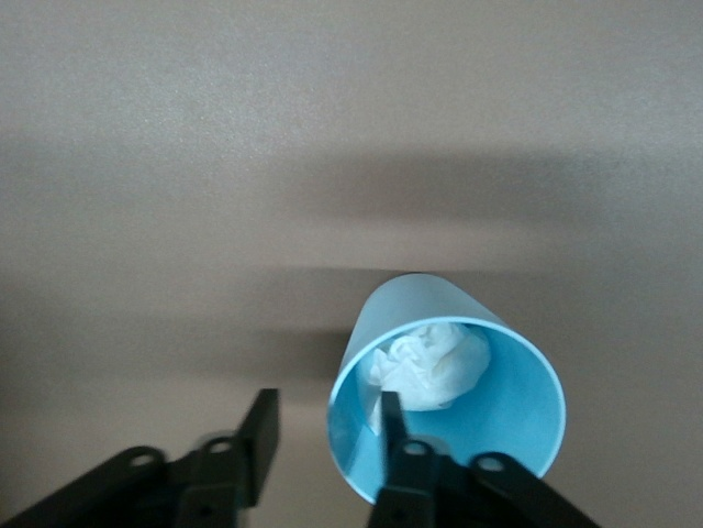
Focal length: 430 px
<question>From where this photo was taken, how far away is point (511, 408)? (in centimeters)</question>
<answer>Close to 16.6 centimeters.</answer>
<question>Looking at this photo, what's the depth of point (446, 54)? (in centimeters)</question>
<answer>Roughly 18.1 centimeters.</answer>
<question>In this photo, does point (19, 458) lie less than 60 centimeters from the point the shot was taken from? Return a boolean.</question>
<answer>True</answer>
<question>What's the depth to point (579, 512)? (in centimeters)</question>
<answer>About 9.2 centimeters.</answer>
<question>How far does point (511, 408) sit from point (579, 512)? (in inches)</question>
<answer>Around 3.0 inches, point to point.</answer>
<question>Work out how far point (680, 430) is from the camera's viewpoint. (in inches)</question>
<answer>9.0 inches from the camera.</answer>
